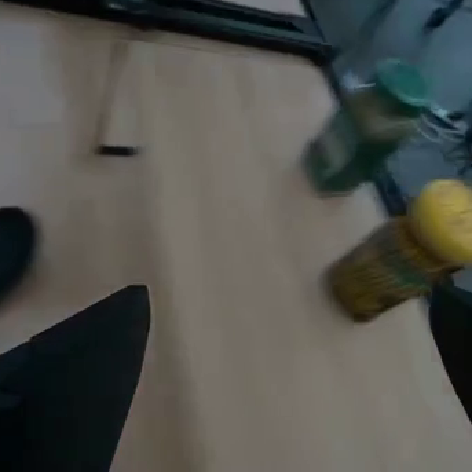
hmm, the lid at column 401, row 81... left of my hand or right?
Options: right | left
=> right
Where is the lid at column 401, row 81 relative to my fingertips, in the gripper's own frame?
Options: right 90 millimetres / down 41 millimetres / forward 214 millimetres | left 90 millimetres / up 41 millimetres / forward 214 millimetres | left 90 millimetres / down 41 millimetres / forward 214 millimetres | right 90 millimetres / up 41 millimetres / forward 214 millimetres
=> right 90 millimetres / up 41 millimetres / forward 214 millimetres
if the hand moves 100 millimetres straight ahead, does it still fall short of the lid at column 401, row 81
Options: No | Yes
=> Yes
